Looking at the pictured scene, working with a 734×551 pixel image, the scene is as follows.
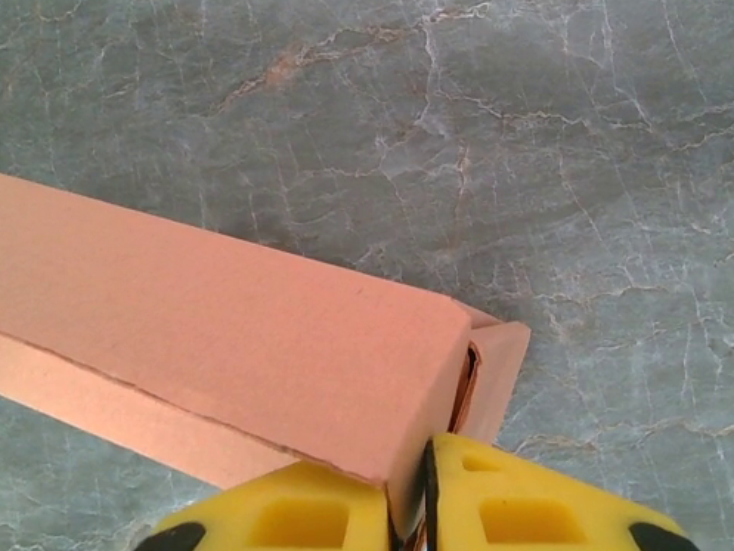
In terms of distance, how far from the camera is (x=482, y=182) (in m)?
0.222

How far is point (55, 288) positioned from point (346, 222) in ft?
0.476

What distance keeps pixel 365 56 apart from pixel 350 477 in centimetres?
19.4

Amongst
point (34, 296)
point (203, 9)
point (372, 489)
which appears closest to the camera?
point (372, 489)

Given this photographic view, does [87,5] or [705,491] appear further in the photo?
[87,5]

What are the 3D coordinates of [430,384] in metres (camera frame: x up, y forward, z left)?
(-0.015, 0.078, -0.009)

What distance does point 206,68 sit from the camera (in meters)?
0.244

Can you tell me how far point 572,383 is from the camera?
21.6cm

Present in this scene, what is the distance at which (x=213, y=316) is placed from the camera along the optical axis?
0.089 m

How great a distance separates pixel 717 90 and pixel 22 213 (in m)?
0.227

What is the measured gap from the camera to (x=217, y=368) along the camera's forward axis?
0.082 meters

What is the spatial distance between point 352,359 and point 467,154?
0.526 ft

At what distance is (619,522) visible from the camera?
6.3cm

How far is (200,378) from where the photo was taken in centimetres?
8.1

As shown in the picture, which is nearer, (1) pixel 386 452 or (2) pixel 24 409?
(1) pixel 386 452

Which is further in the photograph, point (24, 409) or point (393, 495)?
point (24, 409)

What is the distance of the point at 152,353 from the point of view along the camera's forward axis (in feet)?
0.276

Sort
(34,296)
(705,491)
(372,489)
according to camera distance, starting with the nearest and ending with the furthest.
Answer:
(372,489) < (34,296) < (705,491)

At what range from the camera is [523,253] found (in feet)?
0.720

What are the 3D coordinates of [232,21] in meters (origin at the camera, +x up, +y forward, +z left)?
(0.107, 0.242, 0.057)

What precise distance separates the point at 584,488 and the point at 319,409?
34mm

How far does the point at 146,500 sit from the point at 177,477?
16mm

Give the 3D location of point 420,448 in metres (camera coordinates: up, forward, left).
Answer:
(-0.024, 0.081, -0.008)
